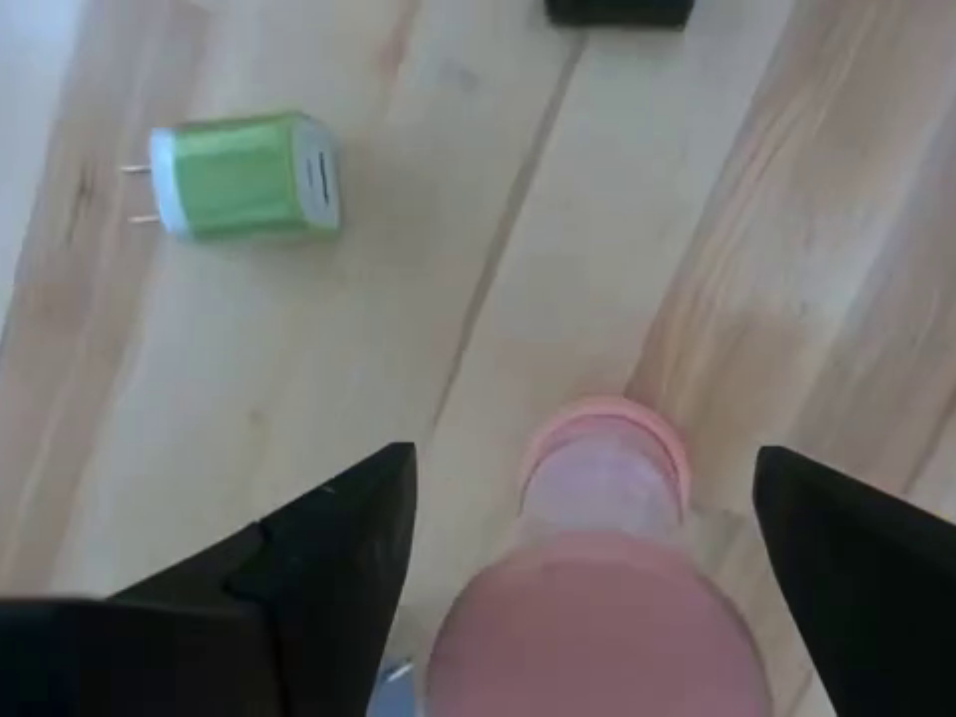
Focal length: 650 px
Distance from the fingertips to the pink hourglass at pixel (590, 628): 0.036 m.
